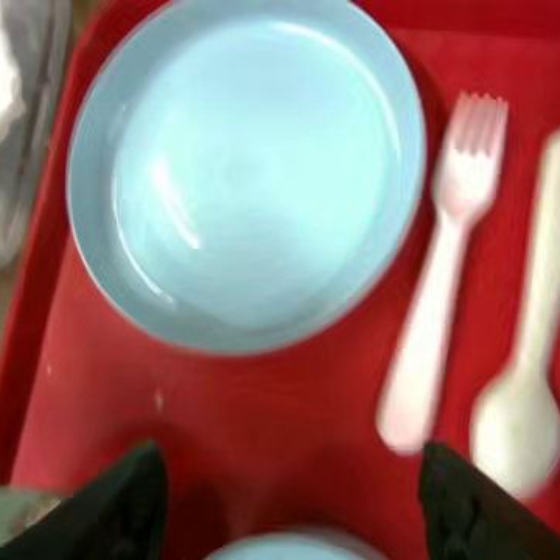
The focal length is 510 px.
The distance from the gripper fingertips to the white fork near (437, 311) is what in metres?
0.144 m away.
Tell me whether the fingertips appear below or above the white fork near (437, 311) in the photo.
The fingertips appear below the white fork near (437, 311) in the photo.
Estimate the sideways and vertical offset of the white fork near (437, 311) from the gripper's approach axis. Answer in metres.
You'd move 0.063 m to the right and 0.034 m down.
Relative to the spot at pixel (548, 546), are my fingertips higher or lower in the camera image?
The fingertips are higher in the camera image.
